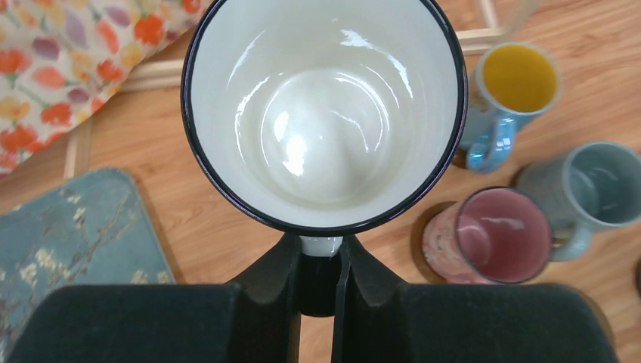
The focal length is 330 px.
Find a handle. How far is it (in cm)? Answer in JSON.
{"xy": [488, 153], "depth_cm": 34.1}
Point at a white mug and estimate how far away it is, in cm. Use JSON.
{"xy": [323, 97], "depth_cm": 12.4}
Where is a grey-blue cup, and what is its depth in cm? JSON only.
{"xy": [581, 185], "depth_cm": 39.3}
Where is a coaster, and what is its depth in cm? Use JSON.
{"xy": [78, 240], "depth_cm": 40.9}
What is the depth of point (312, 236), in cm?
10.0
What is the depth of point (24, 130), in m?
0.36
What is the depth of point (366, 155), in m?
0.12
